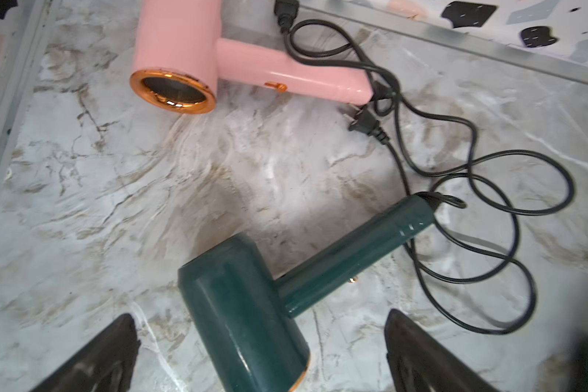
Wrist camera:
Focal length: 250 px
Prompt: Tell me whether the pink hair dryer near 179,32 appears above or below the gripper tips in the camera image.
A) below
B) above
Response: B) above

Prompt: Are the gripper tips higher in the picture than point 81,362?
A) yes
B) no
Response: A) yes

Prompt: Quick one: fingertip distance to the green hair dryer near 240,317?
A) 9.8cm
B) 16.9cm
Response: A) 9.8cm

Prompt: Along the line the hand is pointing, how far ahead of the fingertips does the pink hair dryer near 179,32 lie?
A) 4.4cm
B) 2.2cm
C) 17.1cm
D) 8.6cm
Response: C) 17.1cm

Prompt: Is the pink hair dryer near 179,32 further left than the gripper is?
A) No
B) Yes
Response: B) Yes

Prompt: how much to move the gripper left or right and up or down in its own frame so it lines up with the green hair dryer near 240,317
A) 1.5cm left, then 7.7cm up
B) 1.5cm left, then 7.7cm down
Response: B) 1.5cm left, then 7.7cm down

